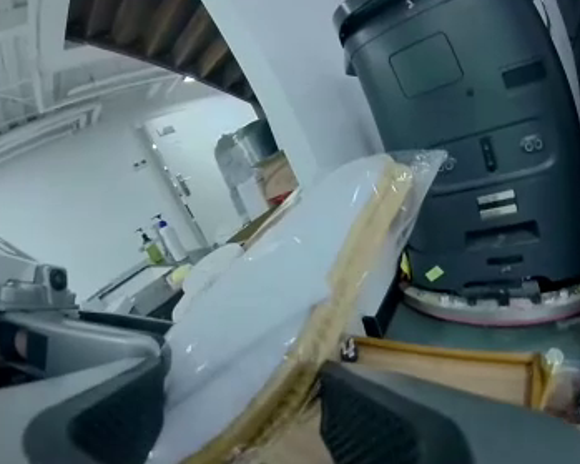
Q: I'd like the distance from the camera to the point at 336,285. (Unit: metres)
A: The distance between the lens and the point at 336,285 is 0.10 metres.
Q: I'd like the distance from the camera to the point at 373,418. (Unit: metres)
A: The distance between the lens and the point at 373,418 is 0.06 metres.
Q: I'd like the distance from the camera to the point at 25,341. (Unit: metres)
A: The distance between the lens and the point at 25,341 is 0.08 metres.
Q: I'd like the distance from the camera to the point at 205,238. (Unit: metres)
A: The distance between the lens and the point at 205,238 is 3.31 metres.
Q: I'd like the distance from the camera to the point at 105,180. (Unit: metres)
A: The distance between the lens and the point at 105,180 is 2.49 metres.
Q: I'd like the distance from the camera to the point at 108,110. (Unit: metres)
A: The distance between the lens and the point at 108,110 is 2.56 metres.
